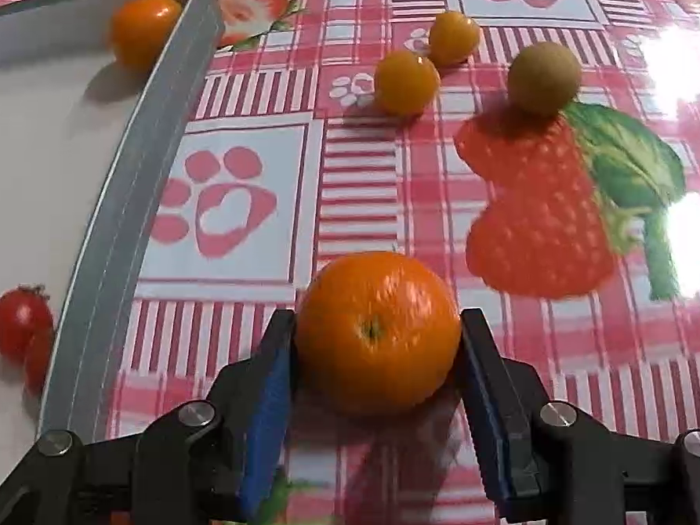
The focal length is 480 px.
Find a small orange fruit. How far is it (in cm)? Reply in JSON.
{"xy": [144, 30], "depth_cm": 17.3}
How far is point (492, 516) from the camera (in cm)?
10.2
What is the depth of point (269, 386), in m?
0.087
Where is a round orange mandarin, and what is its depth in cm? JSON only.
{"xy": [378, 342], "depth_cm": 10.1}
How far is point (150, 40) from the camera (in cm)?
17.6
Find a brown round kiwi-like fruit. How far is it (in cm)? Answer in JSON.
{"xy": [544, 78], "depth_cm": 15.6}
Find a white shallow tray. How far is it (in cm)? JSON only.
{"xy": [115, 211], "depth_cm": 12.7}
